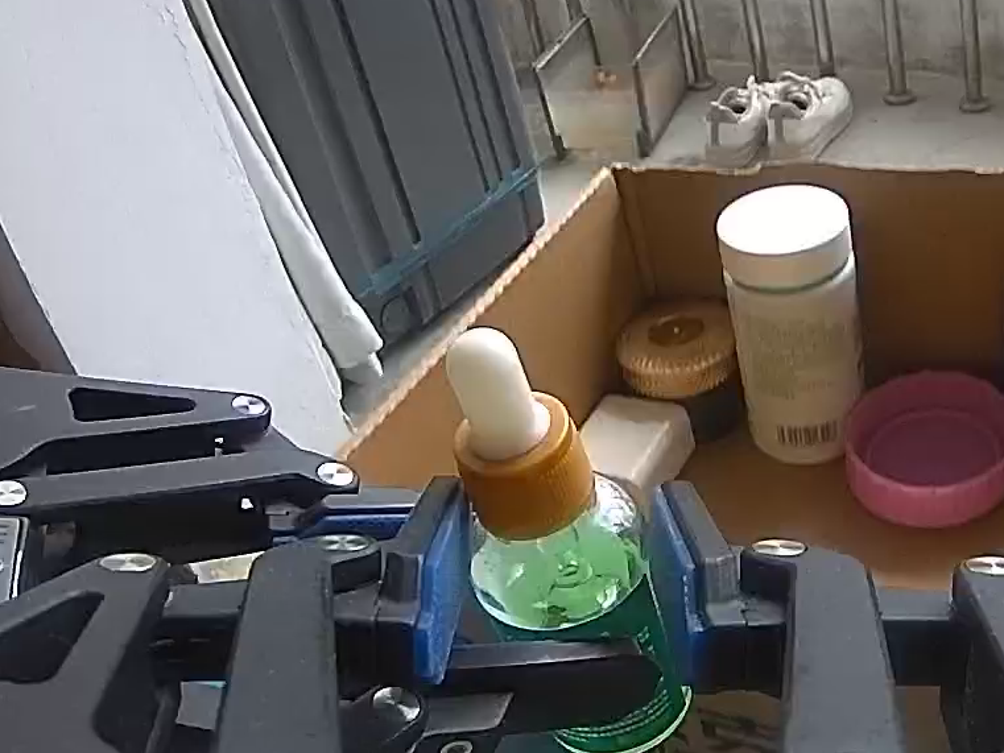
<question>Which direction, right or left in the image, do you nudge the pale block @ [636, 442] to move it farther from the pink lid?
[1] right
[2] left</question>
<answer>2</answer>
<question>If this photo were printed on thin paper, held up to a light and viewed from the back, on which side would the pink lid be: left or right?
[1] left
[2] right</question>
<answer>1</answer>
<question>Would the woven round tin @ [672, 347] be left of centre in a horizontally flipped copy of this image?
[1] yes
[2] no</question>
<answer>1</answer>
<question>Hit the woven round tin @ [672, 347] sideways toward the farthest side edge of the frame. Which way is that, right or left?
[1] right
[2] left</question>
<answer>2</answer>
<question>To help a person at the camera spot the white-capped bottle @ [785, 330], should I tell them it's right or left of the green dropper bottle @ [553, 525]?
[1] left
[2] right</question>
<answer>2</answer>
